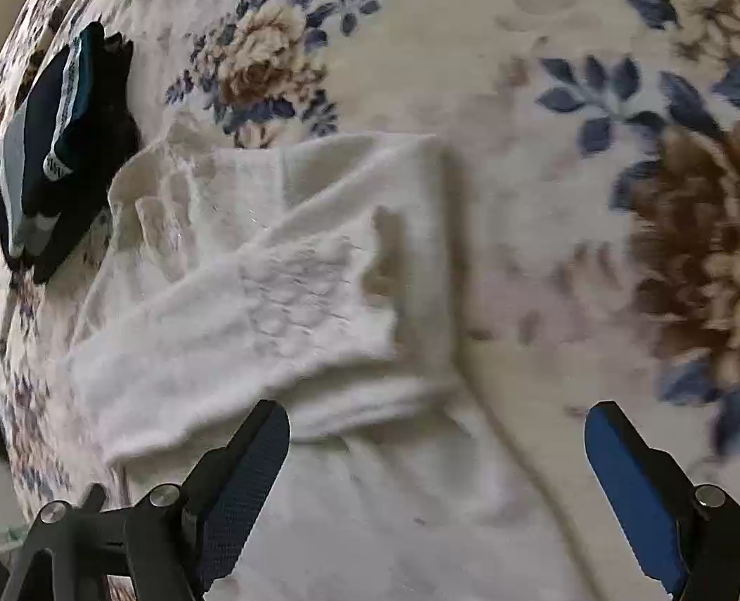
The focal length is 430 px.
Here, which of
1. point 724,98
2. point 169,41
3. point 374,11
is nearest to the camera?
point 724,98

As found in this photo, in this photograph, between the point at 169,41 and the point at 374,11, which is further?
the point at 169,41

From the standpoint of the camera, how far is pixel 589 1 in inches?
9.65

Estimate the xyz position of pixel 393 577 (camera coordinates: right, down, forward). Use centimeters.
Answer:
(1.2, 23.8, 31.4)

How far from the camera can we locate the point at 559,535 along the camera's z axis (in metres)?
0.264

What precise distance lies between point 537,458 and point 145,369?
378 mm

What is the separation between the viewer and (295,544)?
35.4cm

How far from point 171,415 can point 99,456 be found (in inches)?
9.23

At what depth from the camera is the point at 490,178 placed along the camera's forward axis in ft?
0.942

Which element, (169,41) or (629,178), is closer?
(629,178)

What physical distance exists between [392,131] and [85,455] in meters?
0.613

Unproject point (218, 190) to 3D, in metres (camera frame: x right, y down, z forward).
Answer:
(-0.147, -0.102, 0.384)

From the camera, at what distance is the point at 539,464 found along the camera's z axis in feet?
0.901

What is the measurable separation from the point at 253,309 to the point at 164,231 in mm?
169

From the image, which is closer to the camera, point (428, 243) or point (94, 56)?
point (428, 243)

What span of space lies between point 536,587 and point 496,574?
0.115ft

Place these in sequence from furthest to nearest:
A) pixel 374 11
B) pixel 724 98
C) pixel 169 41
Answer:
pixel 169 41
pixel 374 11
pixel 724 98

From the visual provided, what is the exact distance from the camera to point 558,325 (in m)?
0.270

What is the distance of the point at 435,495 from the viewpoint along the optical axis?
300mm

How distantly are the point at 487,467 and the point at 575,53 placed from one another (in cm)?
31.7

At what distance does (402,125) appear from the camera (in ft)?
1.029

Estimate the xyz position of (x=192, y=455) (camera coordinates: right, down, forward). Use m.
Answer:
(-0.189, 0.160, 0.402)

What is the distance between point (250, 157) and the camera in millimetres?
371
